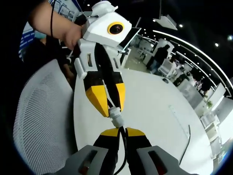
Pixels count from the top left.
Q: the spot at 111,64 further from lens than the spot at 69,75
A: Nope.
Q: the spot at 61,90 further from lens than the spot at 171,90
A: Nope.
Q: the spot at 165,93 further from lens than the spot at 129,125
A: Yep.
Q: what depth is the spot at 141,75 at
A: 69.4 centimetres.
